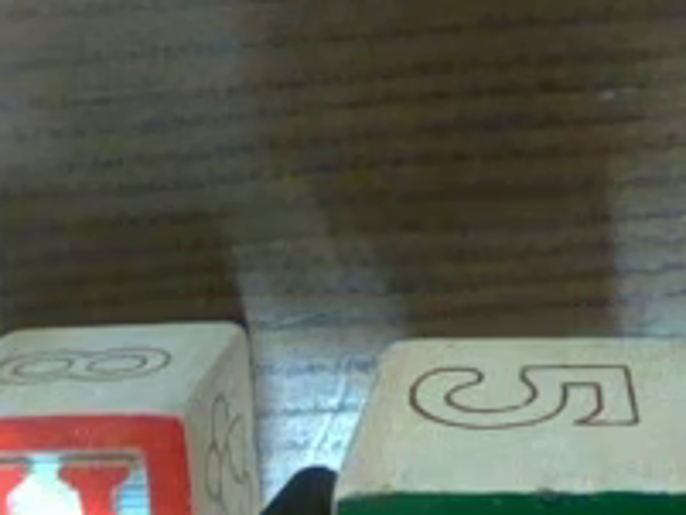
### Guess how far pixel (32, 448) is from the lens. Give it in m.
Maybe 0.113 metres.

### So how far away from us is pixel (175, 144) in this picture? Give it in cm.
The camera is 13.5 centimetres from pixel (175, 144).

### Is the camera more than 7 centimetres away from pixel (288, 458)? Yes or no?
yes

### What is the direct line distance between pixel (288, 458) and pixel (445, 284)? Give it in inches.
Best guess: 1.2 inches.

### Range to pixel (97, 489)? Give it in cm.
It's roughly 11.3 centimetres from the lens.

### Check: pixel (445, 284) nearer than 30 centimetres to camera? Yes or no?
yes

